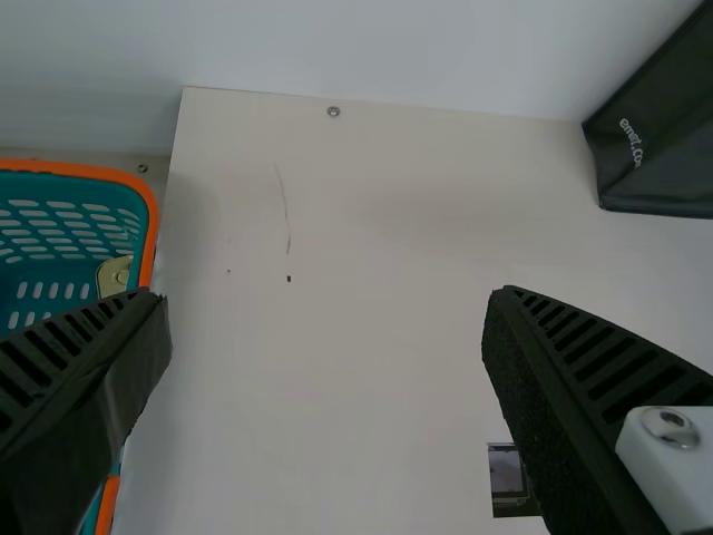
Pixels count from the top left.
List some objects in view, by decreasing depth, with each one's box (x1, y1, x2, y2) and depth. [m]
- beige metal piece: [96, 255, 133, 299]; 0.497 m
- teal plastic basket: [0, 171, 149, 337]; 0.471 m
- black bag: [583, 1, 713, 218]; 0.454 m

